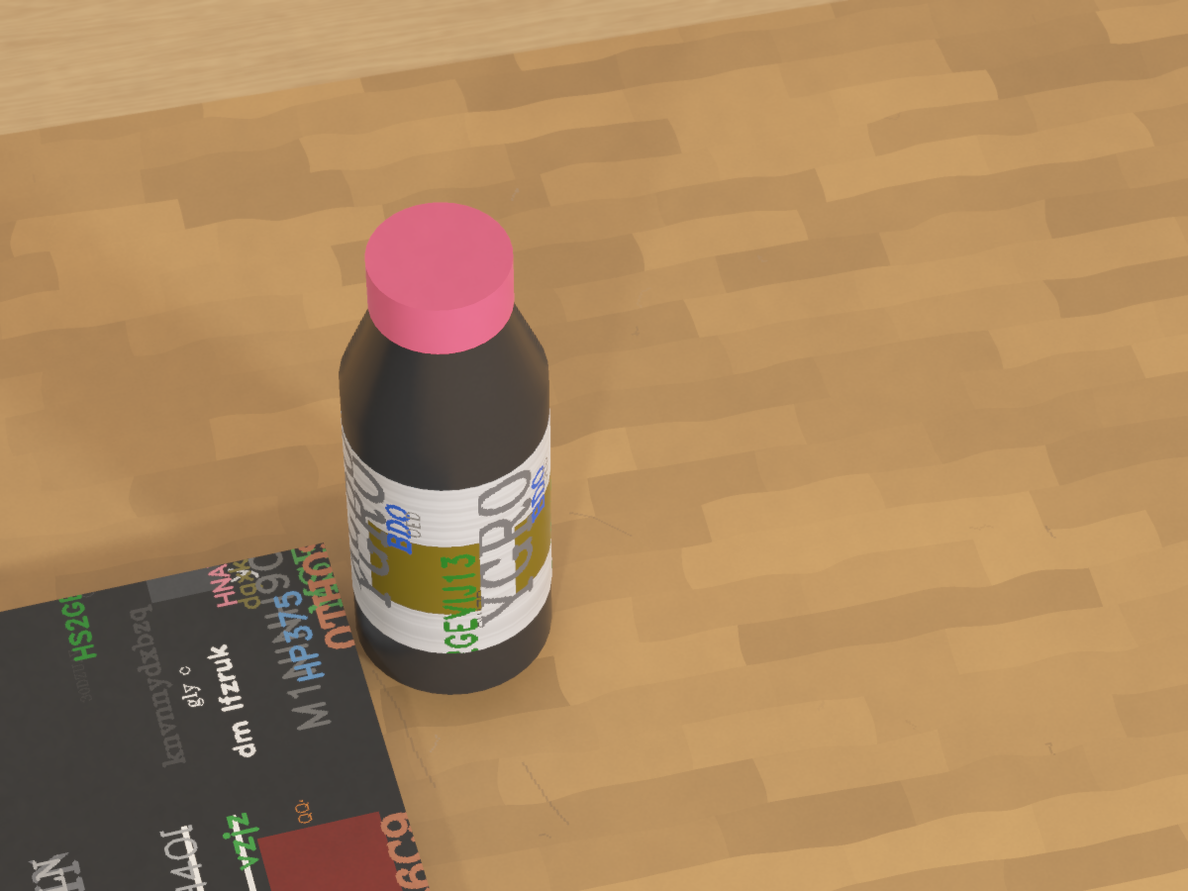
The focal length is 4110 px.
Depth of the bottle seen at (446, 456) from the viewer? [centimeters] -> around 84.4 centimetres
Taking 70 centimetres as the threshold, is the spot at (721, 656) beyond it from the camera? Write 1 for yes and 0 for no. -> 1
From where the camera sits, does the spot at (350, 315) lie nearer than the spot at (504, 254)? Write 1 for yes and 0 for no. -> 0
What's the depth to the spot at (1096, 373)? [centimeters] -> around 96.7 centimetres
